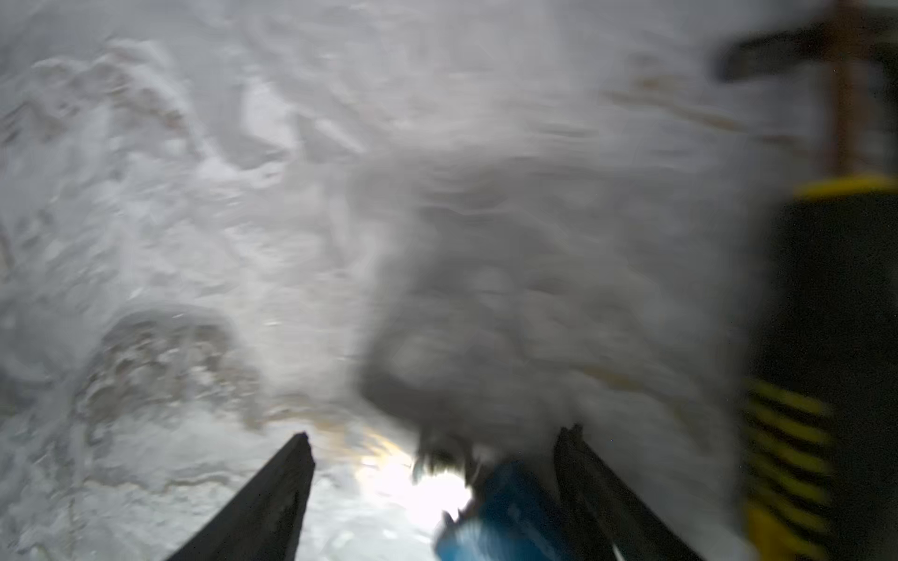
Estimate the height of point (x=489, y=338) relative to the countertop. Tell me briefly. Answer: Its height is 0.0 cm.
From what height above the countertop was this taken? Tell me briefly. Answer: It's 10.4 cm up.
